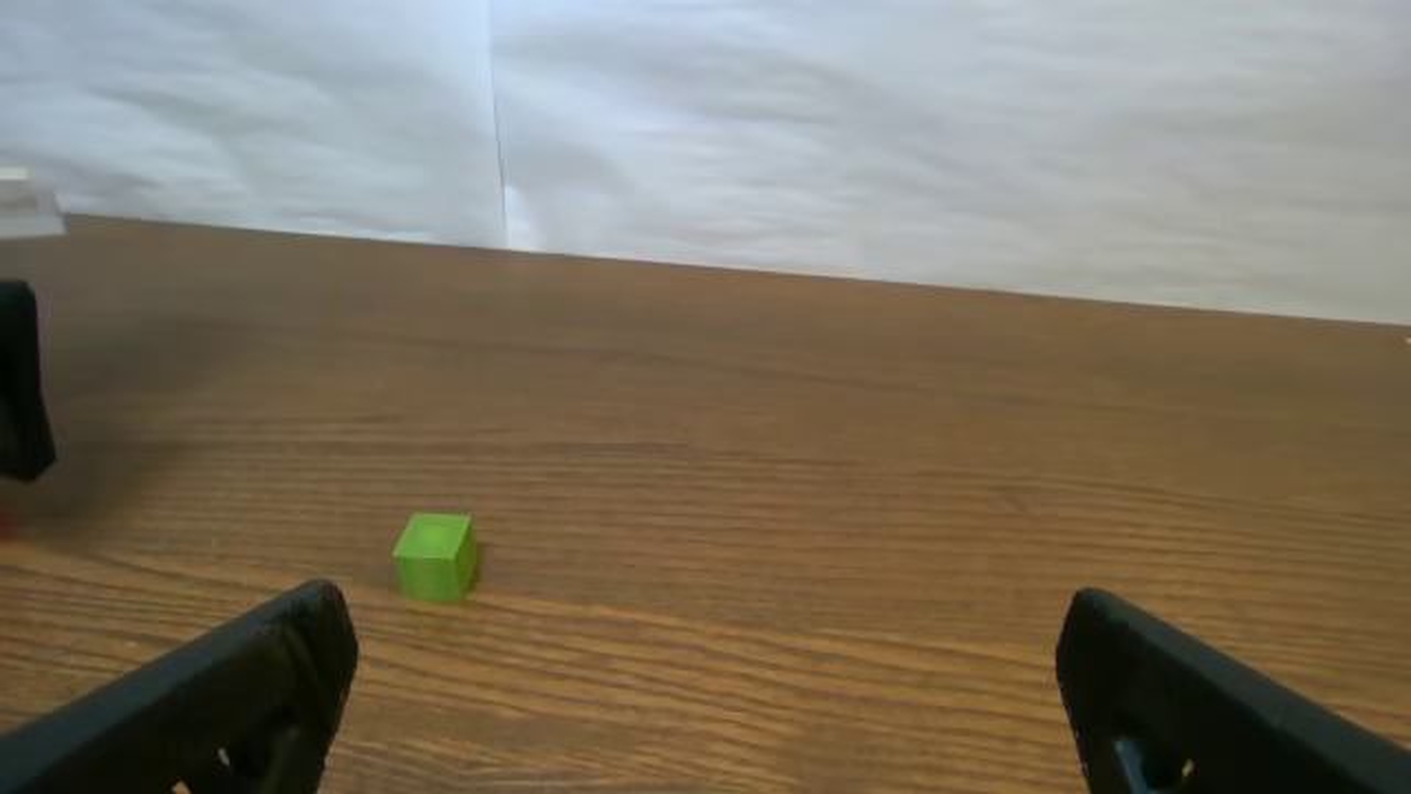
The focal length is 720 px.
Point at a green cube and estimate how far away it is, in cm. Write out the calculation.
Location: (433, 554)
Opposite edges: (436, 514), (436, 598)
Size in the image = 598 - 514 = 84 px
Physical size: about 3.6 cm
Depth = focal length * physical size / size in the image = 720 * 3.6 / 84 = 30.9 cm
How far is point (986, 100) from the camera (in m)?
0.540
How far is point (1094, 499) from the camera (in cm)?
39.9
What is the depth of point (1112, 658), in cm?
8.6
